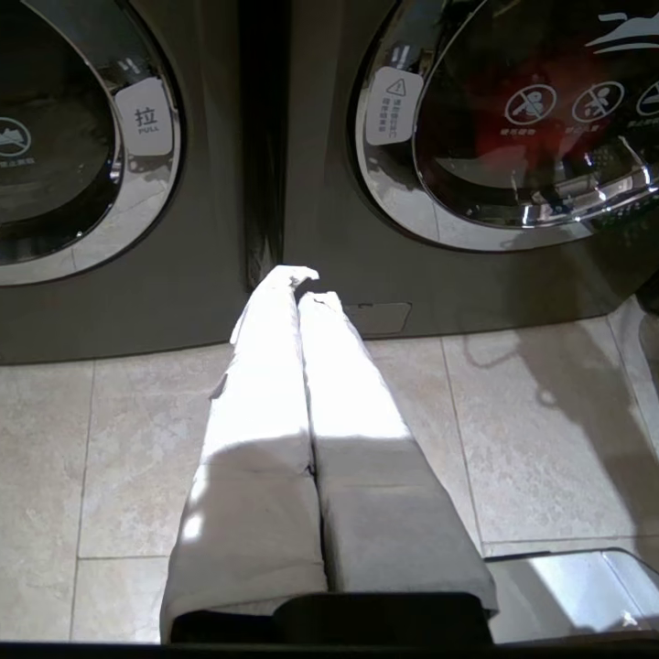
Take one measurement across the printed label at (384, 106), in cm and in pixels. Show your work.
Physical size ≈ 5.4 cm
Endpoints: (367, 102), (413, 113)
Size in the image = √((413 − 367)² + (113 − 102)²) = 47 px
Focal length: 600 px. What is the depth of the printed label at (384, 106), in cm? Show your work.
Depth = focal length × physical size / size in the image = 600 × 5.4 / 47 = 68.9 cm
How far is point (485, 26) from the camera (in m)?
0.581
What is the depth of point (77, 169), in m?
0.731
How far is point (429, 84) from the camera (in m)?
0.638
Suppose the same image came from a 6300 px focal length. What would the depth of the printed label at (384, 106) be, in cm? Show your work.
Depth = focal length × physical size / size in the image = 6300 × 5.4 / 47 = 723.8 cm
